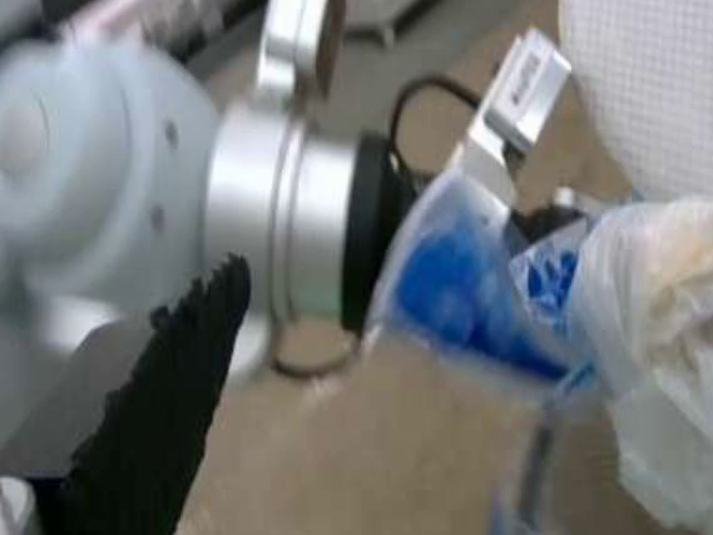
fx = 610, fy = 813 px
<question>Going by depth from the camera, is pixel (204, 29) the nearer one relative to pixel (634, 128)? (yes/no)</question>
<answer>no</answer>
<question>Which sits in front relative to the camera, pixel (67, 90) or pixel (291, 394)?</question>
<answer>That's pixel (67, 90).</answer>
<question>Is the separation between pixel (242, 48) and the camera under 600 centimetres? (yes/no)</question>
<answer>yes</answer>
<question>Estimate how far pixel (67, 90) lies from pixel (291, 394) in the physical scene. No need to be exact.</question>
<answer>75 centimetres</answer>
